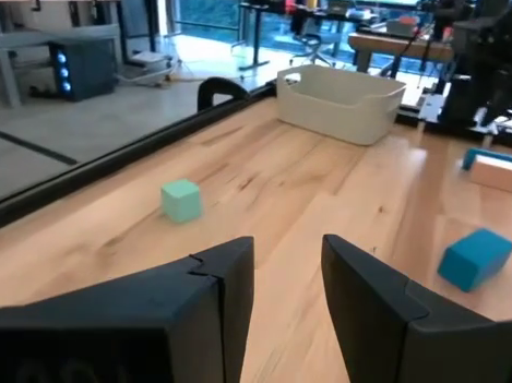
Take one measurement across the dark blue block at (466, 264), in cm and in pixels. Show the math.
Real size ≈ 6.4 cm
Edges: (445, 279), (504, 238)
Apparent size = √((504 − 445)² + (279 − 238)²) = 72 px
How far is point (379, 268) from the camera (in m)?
0.08
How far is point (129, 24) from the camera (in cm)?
393.7
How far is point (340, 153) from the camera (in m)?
0.52
